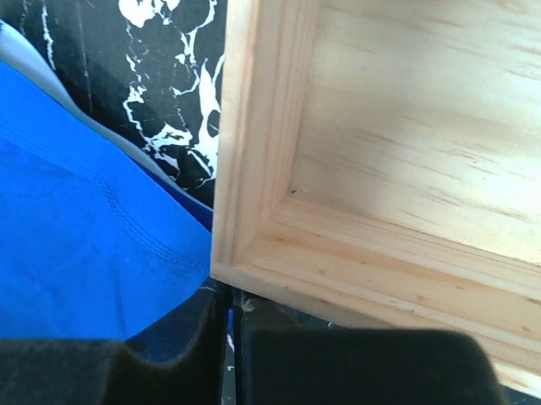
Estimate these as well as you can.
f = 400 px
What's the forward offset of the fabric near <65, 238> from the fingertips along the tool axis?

It's 37 mm.

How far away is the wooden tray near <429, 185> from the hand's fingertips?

74 mm from the fingertips.

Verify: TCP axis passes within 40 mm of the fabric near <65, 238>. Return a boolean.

False

